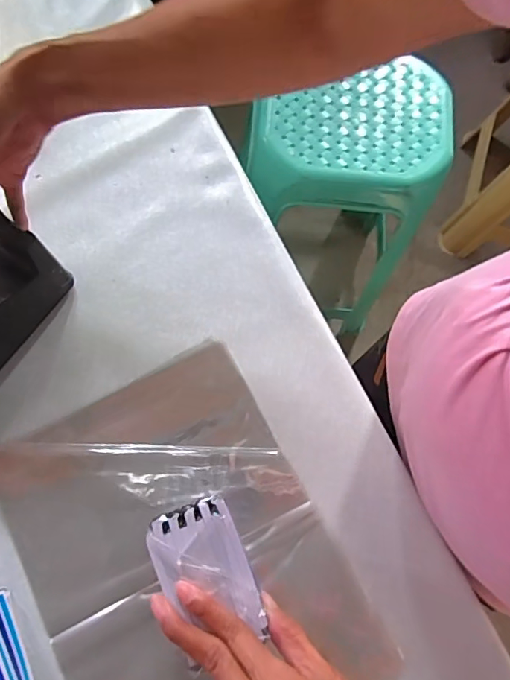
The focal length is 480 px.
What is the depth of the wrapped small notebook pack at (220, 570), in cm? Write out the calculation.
Edges: (211, 495), (263, 641)
Actual size ≈ 9.9 cm
Apparent size = √((263 − 211)² + (641 − 495)²) = 155 px
Depth = focal length × actual size / apparent size = 480 × 9.9 / 155 = 30.7 cm
